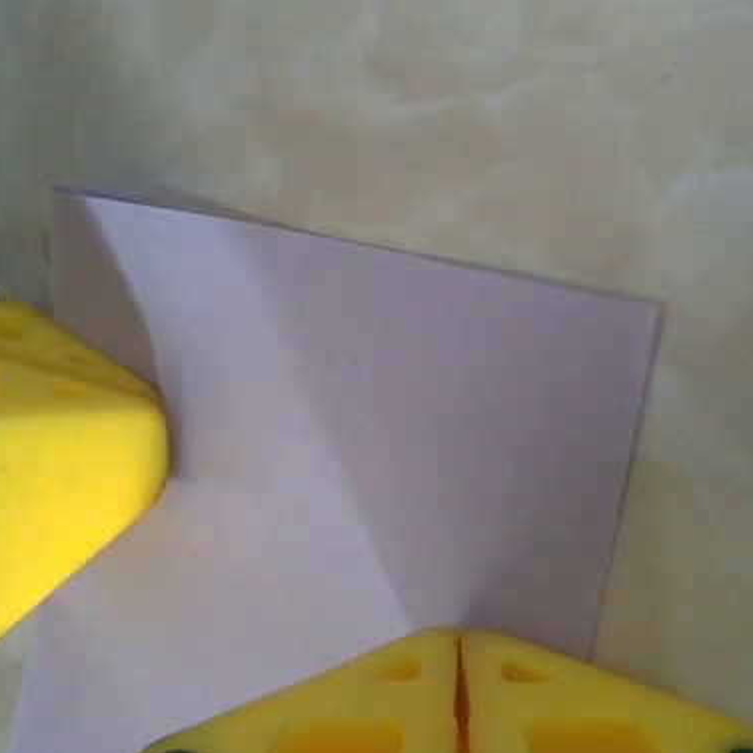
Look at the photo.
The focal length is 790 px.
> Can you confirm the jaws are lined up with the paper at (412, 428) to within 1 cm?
no
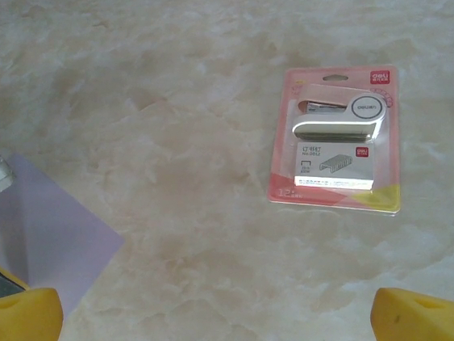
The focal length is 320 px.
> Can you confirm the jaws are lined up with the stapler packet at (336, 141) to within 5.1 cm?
no
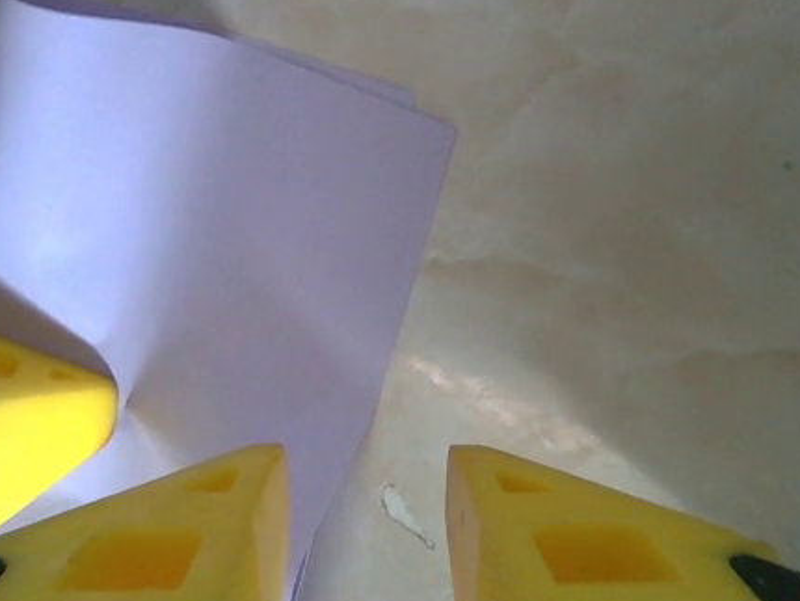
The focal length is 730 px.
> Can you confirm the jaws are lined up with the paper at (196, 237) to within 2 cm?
no
